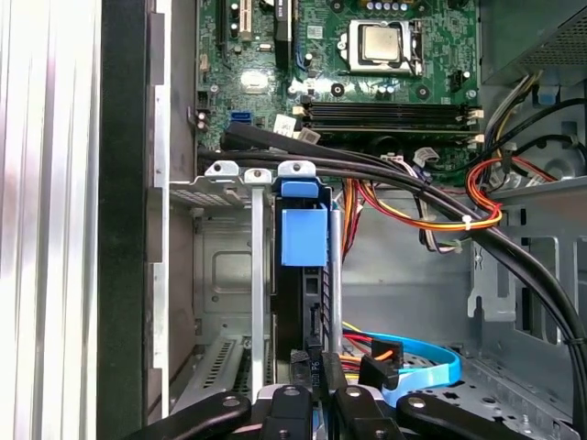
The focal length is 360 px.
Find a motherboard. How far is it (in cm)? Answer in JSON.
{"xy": [371, 77], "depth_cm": 31.3}
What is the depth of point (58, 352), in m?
0.312
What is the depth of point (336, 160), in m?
0.240
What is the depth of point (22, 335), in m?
0.310
